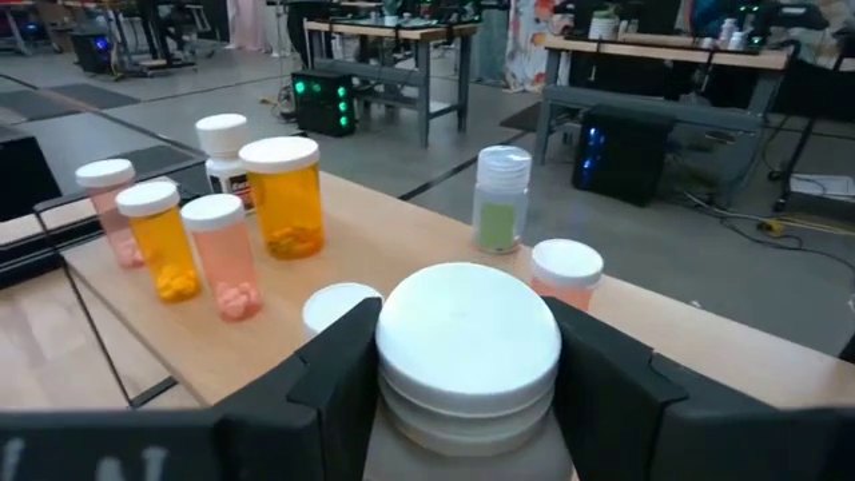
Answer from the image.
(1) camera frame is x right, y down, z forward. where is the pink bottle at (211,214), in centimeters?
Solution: (-10.1, -1.2, 20.1)
